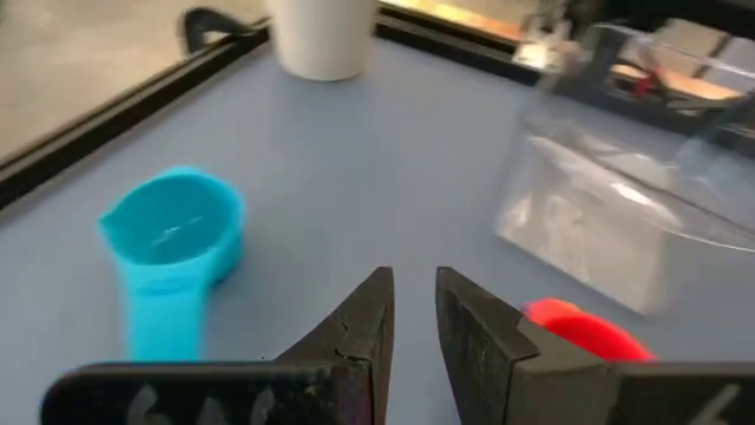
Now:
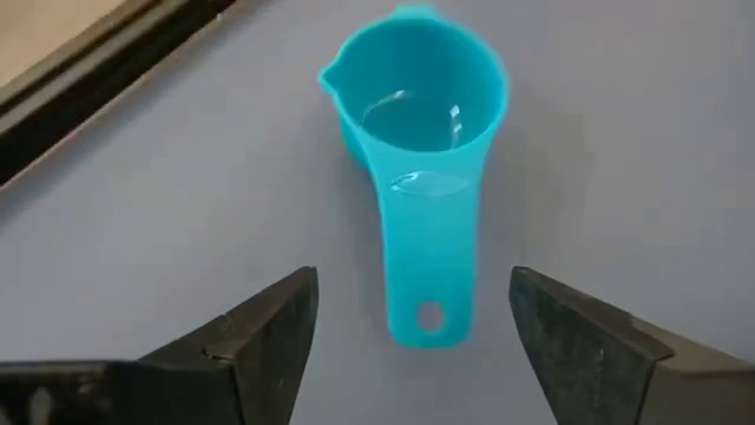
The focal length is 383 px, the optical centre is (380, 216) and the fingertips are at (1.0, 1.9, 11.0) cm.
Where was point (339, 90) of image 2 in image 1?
[113, 230]
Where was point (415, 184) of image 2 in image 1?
[154, 287]
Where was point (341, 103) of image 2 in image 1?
[111, 239]
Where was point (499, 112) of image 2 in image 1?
[233, 227]
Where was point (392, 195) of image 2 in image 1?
[136, 297]
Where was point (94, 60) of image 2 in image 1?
out of view
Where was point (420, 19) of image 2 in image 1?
[184, 175]
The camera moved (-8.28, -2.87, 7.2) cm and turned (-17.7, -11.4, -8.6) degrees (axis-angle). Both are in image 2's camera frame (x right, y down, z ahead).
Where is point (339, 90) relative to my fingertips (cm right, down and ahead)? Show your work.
In image 1: (113, 230)
Lens distortion: small
Corrected for the turn = (113, 230) rotated by (17.7, 11.4, 8.6) degrees = (213, 81)
Disparity in x = 213 - 339 = -126 px
Pixels from centre = 213 - 380 = -167 px
Depth = (focal length · move right - pixels from centre · move ahead) / disparity = (383 · (-8.28) - (-167) · 7.2) / (-126) = (-3171.24 - (-1202.4)) / (-126) = -1968.84 / (-126) = 15.6 cm
Right of the camera = (x - centre x) · depth / focal length = (339 - 380) · 15.6 / 383 = -1.7 cm
Down from the camera = (y - centre y) · depth / focal length = (90 - 216) · 15.6 / 383 = -5.1 cm
Offset = (right, down, depth) - fingertips = (-1.7, -5.1, 15.6) - (1.0, 1.9, 11.0) = (-2.7, -7.0, 4.6) cm
Between the fingers? no
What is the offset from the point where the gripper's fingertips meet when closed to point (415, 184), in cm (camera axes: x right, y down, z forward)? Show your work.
In image 1: (154, 287)
Lens distortion: small
Corrected for the turn = (154, 287) rotated by (17.7, 11.4, 8.6) degrees = (248, 140)
Disparity in x = 248 - 415 = -167 px
Pixels from centre = 248 - 380 = -132 px
Depth = (focal length · move right - pixels from centre · move ahead) / disparity = (383 · (-8.28) - (-132) · 7.2) / (-167) = (-3171.24 - (-950.4)) / (-167) = -2220.84 / (-167) = 13.3 cm
Right of the camera = (x - centre x) · depth / focal length = (415 - 380) · 13.3 / 383 = 1.2 cm
Down from the camera = (y - centre y) · depth / focal length = (184 - 216) · 13.3 / 383 = -1.1 cm
Offset = (right, down, depth) - fingertips = (1.2, -1.1, 13.3) - (1.0, 1.9, 11.0) = (0.2, -3.0, 2.3) cm
Between the fingers? no
